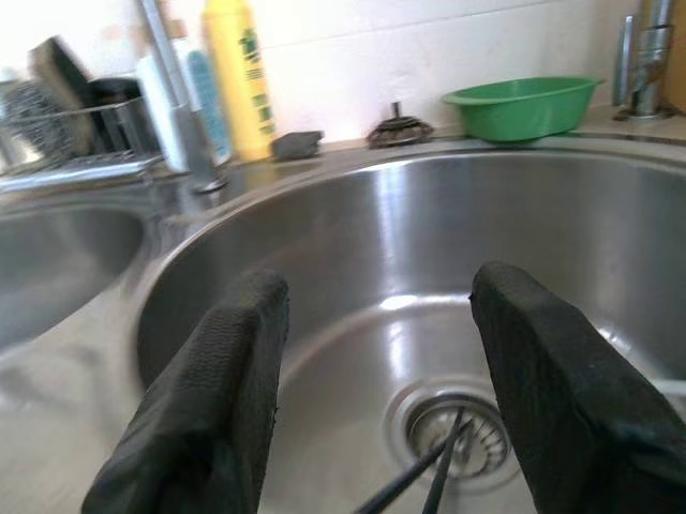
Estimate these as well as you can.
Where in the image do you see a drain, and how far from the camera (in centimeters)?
(x=472, y=458), 34.5 centimetres
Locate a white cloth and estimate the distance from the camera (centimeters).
I don't see a white cloth.
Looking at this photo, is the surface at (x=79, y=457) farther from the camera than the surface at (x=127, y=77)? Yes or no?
No
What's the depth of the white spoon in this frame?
There isn't a white spoon in this view.
